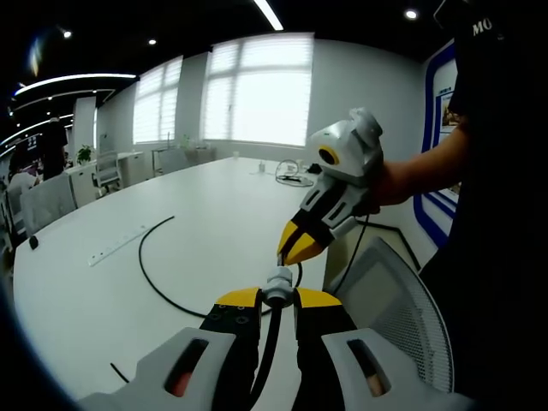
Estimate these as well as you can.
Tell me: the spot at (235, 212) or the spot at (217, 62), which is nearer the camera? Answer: The spot at (235, 212)
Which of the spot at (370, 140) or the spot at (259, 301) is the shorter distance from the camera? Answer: The spot at (259, 301)
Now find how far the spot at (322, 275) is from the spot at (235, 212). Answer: 441 millimeters
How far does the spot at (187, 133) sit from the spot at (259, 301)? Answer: 3616 millimeters
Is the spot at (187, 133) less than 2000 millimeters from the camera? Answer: No
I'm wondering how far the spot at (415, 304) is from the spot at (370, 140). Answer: 228 millimeters
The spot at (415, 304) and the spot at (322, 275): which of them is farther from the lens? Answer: The spot at (322, 275)
